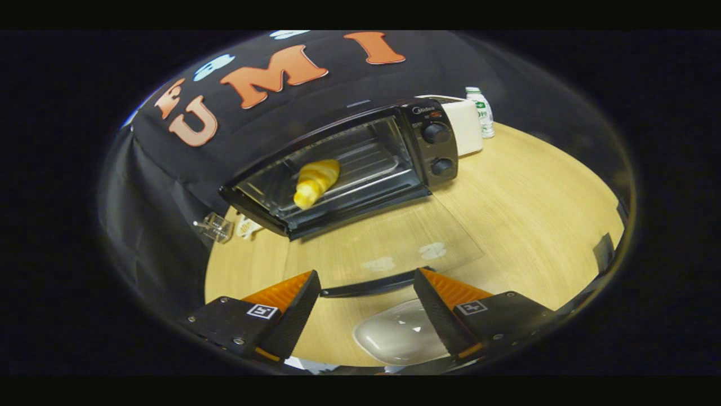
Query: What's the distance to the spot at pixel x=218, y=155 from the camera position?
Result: 27.3 inches
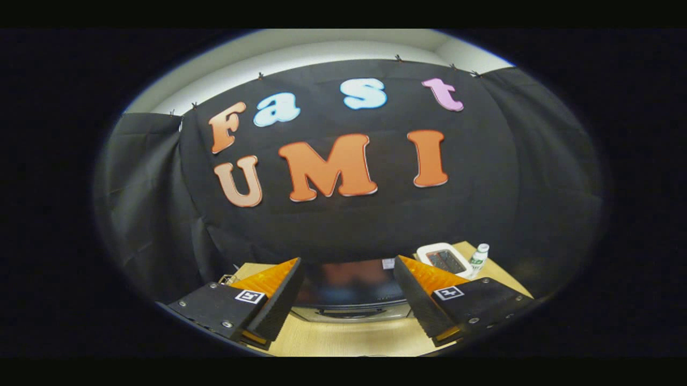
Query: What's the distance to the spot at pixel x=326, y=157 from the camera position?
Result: 28.7 inches
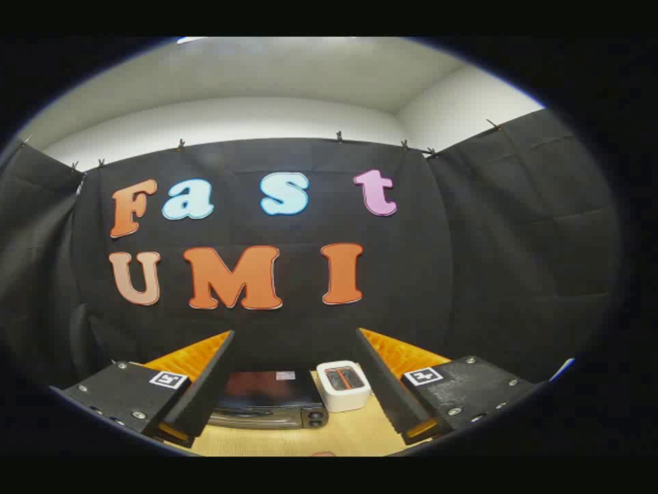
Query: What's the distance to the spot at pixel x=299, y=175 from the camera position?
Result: 35.8 inches
